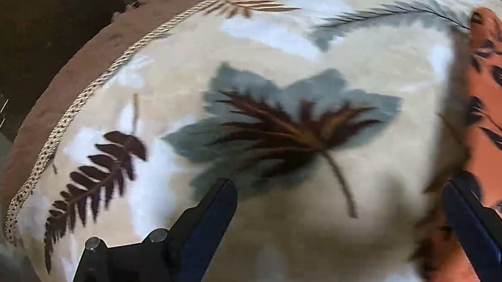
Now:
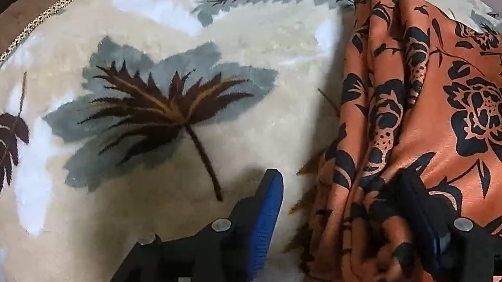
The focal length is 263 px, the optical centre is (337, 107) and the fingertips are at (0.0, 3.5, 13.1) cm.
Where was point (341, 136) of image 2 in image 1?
[464, 157]
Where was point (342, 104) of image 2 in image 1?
[464, 127]
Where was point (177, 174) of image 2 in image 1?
[314, 195]
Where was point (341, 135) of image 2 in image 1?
[465, 157]
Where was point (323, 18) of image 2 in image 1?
[434, 41]
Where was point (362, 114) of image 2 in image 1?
[486, 136]
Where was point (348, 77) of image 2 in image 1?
[470, 100]
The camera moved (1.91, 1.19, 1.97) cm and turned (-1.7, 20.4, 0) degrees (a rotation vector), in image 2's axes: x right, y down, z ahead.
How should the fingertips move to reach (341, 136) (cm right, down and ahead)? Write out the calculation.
In image 1: (464, 157)
Lens distortion: too large to triangulate
Depth by eye ≈ 13.6 cm
Right of the camera = (x − centre x) × depth / focal length = (341 − 337) × 13.6 / 263 = 0.2 cm
Down from the camera = (y − centre y) × depth / focal length = (136 − 107) × 13.6 / 263 = 1.5 cm
Offset = (right, down, depth) − fingertips = (0.2, 1.5, 13.6) − (0.0, 3.5, 13.1) = (0.2, -2.0, 0.5) cm
Between the fingers? maybe
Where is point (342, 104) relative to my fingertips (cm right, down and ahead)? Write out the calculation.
In image 1: (464, 127)
Lens distortion: too large to triangulate
Depth by eye ≈ 15.3 cm
Right of the camera = (x − centre x) × depth / focal length = (342 − 337) × 15.3 / 263 = 0.3 cm
Down from the camera = (y − centre y) × depth / focal length = (104 − 107) × 15.3 / 263 = -0.2 cm
Offset = (right, down, depth) − fingertips = (0.3, -0.2, 15.3) − (0.0, 3.5, 13.1) = (0.3, -3.7, 2.2) cm
Between the fingers? no
